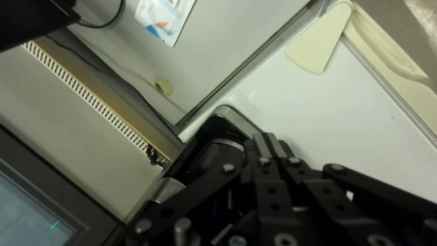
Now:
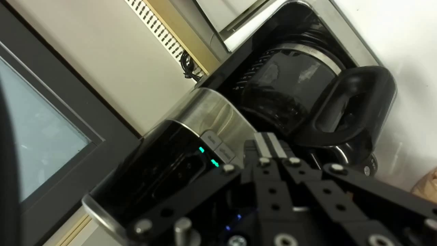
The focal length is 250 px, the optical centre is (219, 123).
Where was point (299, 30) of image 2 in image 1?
[223, 130]
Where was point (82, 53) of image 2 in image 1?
[68, 160]
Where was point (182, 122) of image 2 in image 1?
[156, 200]
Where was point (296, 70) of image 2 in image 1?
[222, 156]
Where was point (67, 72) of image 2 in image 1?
[57, 177]
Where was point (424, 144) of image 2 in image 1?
hidden
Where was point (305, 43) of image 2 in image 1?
[226, 137]
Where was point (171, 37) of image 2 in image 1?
[137, 136]
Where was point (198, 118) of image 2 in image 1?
[165, 195]
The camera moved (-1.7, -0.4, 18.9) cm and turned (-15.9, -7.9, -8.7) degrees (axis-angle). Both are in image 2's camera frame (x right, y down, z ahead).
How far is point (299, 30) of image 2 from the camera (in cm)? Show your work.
Match in image 1: (223, 130)
Lens distortion: small
With the camera's turn undone = (223, 130) rotated by (15.9, 7.9, 8.7) degrees = (263, 62)
Disparity in x = 263 − 299 = -36 px
Pixels from centre = 263 − 219 = 44 px
Depth = (focal length × move right − pixels from centre × move ahead) ÷ disparity = (250 × (-1.7) − 44 × 18.9) ÷ (-36) = (-425 − 831.6) ÷ (-36) = -1256.6 ÷ (-36) = 34.9 cm
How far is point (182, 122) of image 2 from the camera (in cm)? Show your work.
Match in image 1: (156, 200)
Lens distortion: small
With the camera's turn undone = (156, 200) rotated by (15.9, 7.9, 8.7) degrees = (188, 120)
Disparity in x = 188 − 182 = 6 px, too small to triangulate
Estimated depth ≈ 20.8 cm
